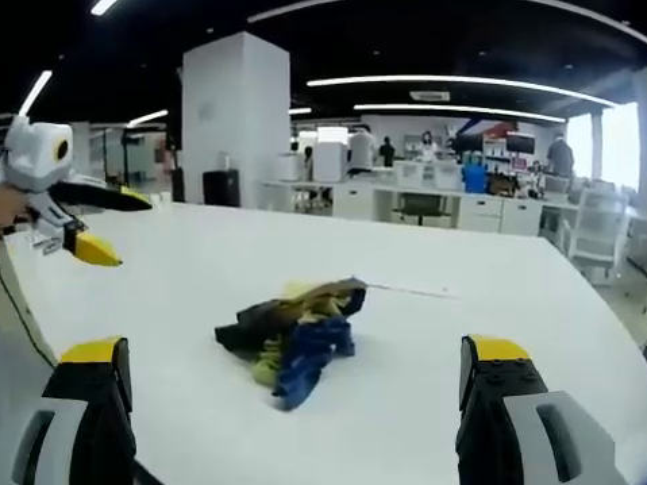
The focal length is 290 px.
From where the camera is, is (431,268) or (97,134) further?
(97,134)

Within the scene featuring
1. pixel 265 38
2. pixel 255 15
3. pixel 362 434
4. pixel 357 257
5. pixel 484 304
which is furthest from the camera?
pixel 265 38

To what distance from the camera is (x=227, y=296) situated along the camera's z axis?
59.7cm

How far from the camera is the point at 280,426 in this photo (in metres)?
0.289

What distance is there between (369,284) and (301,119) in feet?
19.116

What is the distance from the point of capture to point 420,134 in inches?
226.92

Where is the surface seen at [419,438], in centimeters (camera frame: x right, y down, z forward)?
(11.8, 23.1, 26.5)

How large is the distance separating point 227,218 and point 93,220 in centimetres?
81.8

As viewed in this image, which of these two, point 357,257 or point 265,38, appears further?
point 265,38

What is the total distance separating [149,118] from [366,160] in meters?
4.512

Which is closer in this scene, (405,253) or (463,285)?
(463,285)

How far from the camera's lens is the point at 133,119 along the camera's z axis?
4.749 meters

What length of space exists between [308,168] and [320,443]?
2.867 m

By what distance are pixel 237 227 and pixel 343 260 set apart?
0.534 m

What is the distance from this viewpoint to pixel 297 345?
0.364 m

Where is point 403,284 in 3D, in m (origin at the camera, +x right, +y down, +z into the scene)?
(0.193, 0.103, 0.670)

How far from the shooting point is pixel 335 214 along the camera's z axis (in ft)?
8.784

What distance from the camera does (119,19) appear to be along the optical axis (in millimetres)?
1707

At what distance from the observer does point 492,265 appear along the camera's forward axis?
74.6cm

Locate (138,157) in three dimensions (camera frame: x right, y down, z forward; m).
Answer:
(-4.073, -1.826, 5.160)

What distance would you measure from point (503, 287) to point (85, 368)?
0.767 meters

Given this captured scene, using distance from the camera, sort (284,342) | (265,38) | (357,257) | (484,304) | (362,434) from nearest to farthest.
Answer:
(362,434) → (284,342) → (484,304) → (357,257) → (265,38)

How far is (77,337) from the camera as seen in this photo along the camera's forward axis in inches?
14.36
